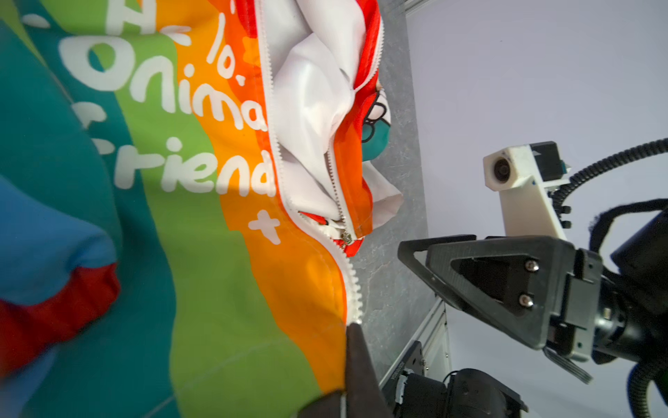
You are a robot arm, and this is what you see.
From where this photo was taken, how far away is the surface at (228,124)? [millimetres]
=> Along the camera's viewing axis, the surface at (228,124) is 152 mm out.
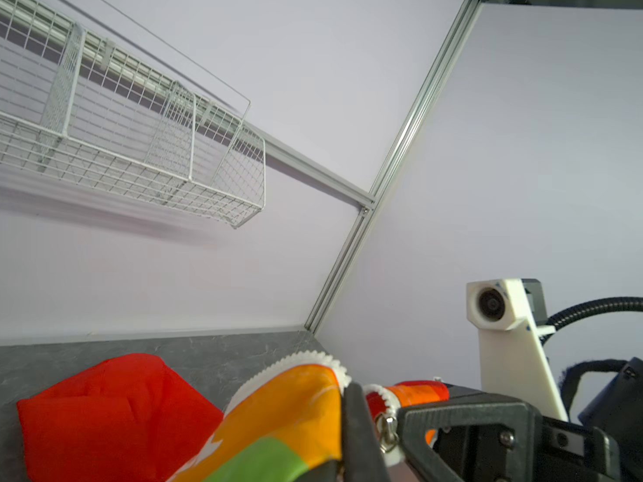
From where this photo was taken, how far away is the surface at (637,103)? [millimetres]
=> Along the camera's viewing axis, the surface at (637,103) is 522 mm out.
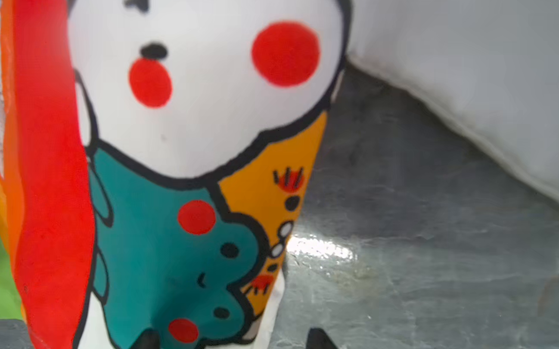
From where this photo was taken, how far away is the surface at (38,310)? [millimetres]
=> Along the camera's viewing axis, the surface at (38,310) is 112 mm out.
